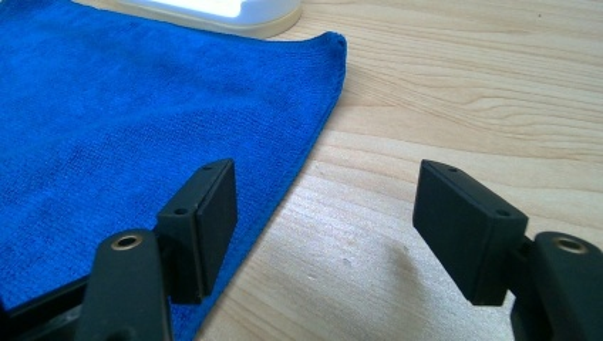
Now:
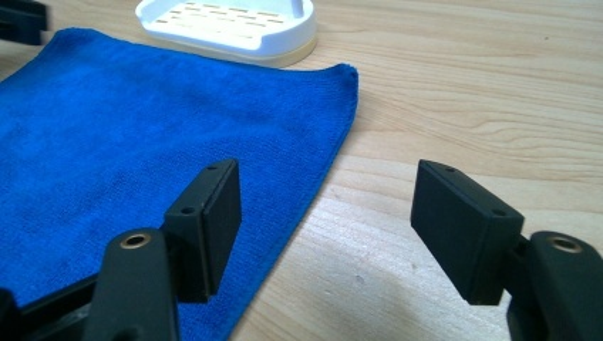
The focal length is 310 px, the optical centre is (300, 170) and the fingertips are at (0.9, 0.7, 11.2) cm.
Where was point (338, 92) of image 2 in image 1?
[324, 63]
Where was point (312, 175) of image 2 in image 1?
[295, 151]
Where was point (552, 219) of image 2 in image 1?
[549, 198]
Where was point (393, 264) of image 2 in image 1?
[383, 246]
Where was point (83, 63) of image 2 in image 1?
[40, 28]
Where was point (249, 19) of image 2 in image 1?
out of view
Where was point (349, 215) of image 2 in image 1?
[335, 194]
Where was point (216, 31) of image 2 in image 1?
out of view
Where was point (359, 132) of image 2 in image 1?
[346, 107]
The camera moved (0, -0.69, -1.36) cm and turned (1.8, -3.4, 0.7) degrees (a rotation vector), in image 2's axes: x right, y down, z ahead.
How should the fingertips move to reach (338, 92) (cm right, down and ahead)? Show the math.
Match in image 1: (324, 63)
Lens distortion: small
With the camera's turn undone = (324, 63) rotated by (-1.8, 3.4, -0.7) degrees = (341, 73)
Shift in y = 73 − 92 = -19 px
Pixels from centre = 73 − 170 = -97 px
Depth = (focal length × move down − pixels from centre × move ahead) / shift = (310 × (-0.69) − (-97) × (-1.36)) / (-19) = (-213.9 − 131.92) / (-19) = -345.82 / (-19) = 18.2 cm
Right of the camera = (x − centre x) × depth / focal length = (338 − 300) × 18.2 / 310 = 2.2 cm
Down from the camera = (y − centre y) × depth / focal length = (92 − 170) × 18.2 / 310 = -4.6 cm
Offset = (right, down, depth) − fingertips = (2.2, -4.6, 18.2) − (0.9, 0.7, 11.2) = (1.3, -5.3, 7.0) cm
Would closing now pinch that exact spot? no
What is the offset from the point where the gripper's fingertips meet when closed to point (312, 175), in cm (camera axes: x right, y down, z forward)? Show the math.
Match in image 1: (295, 151)
Lens distortion: small
With the camera's turn undone = (295, 151) rotated by (-1.8, 3.4, -0.7) degrees = (313, 161)
Shift in y = 161 − 175 = -14 px
Pixels from centre = 161 − 170 = -9 px
Depth = (focal length × move down − pixels from centre × move ahead) / shift = (310 × (-0.69) − (-9) × (-1.36)) / (-14) = (-213.9 − 12.24) / (-14) = -226.14 / (-14) = 16.2 cm
Right of the camera = (x − centre x) × depth / focal length = (312 − 300) × 16.2 / 310 = 0.6 cm
Down from the camera = (y − centre y) × depth / focal length = (175 − 170) × 16.2 / 310 = 0.3 cm
Offset = (right, down, depth) − fingertips = (0.6, 0.3, 16.2) − (0.9, 0.7, 11.2) = (-0.3, -0.4, 5.0) cm
Would closing now pinch that exact spot? no
